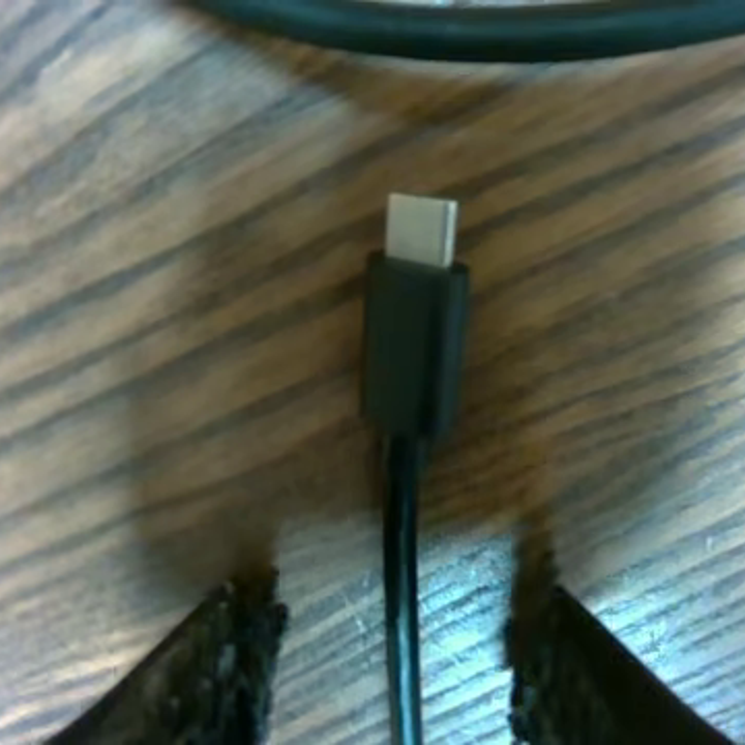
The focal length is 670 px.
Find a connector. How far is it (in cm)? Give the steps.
Pixel: (419, 286)
Edges: (410, 437), (422, 197)
Size in the image = √((422 - 410)² + (437 - 197)²) = 240 px
Physical size ≈ 2.9 cm
Distance = focal length × physical size / size in the image = 670 × 2.9 / 240 = 8.1 cm
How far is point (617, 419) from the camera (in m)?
0.089
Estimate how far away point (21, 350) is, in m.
0.087
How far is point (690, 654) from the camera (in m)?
0.101
